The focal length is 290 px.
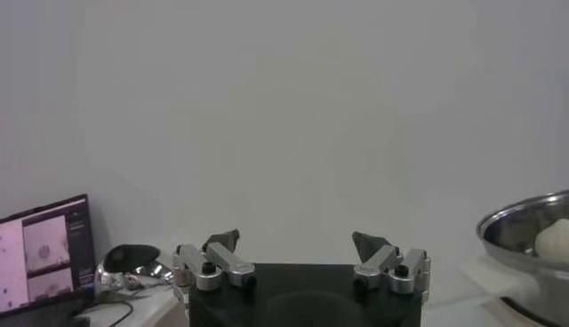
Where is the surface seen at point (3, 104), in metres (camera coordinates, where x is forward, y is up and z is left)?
(0.776, 0.162, 0.757)

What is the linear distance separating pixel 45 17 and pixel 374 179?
2.988ft

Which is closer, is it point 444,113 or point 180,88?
point 444,113

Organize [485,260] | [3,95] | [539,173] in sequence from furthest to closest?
[3,95] > [539,173] > [485,260]

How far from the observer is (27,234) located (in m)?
0.746

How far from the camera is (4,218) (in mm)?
764

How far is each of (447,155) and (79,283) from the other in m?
0.912

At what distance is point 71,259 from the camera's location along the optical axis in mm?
715

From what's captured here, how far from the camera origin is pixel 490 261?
354 mm

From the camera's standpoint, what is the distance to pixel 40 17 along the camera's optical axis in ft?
2.422

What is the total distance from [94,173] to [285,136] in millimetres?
510

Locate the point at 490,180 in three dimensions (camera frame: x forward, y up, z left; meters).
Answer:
(0.626, -0.034, -0.442)

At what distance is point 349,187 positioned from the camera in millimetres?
666

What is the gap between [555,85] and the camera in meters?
0.597

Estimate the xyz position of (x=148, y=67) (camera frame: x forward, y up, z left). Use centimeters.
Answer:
(71.4, 23.8, 33.7)

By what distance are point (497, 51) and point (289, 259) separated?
0.642m

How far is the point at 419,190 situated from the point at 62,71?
925mm

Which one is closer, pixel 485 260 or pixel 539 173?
pixel 485 260

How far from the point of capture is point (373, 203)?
0.661 meters

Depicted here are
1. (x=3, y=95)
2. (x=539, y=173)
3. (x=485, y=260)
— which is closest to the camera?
(x=485, y=260)

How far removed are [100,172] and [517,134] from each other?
985 mm

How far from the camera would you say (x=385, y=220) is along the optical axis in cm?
65.8

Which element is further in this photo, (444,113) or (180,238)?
(180,238)
